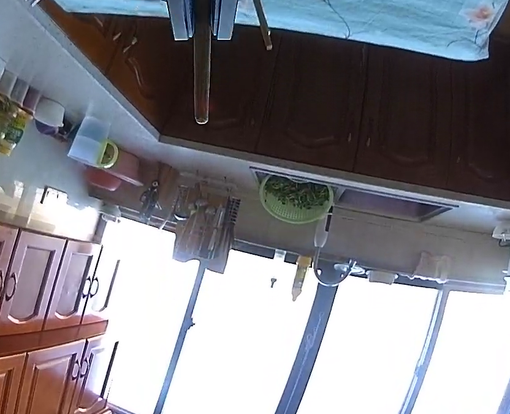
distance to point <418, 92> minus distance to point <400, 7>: 0.8m
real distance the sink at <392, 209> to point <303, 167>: 0.6m
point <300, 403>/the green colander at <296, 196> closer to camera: the green colander at <296, 196>
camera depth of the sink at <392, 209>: 1.6m
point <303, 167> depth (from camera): 1.3m
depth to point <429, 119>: 1.3m
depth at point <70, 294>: 1.5m
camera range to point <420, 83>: 1.3m
